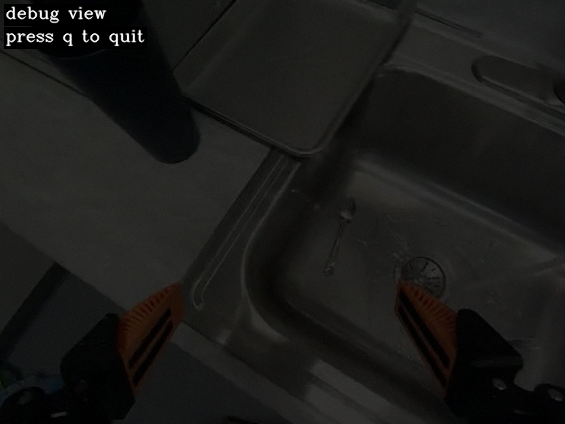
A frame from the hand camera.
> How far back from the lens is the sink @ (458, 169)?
Roughly 460 mm.
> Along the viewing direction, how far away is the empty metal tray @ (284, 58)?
The depth is 395 mm.
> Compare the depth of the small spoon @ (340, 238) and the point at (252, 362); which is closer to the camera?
The point at (252, 362) is closer to the camera.
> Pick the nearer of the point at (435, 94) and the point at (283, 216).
Going with the point at (283, 216).
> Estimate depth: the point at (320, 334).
Maybe 430 mm.
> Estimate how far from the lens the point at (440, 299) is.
Depth: 466 mm.
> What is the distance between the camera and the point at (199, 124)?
The depth is 365 mm.
